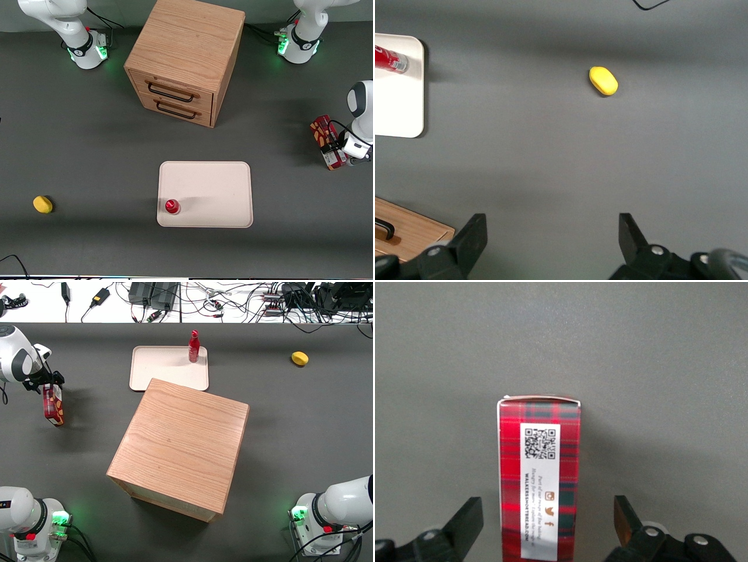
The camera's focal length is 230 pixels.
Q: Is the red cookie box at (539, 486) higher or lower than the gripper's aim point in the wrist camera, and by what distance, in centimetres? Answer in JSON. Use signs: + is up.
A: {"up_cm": 2.5}
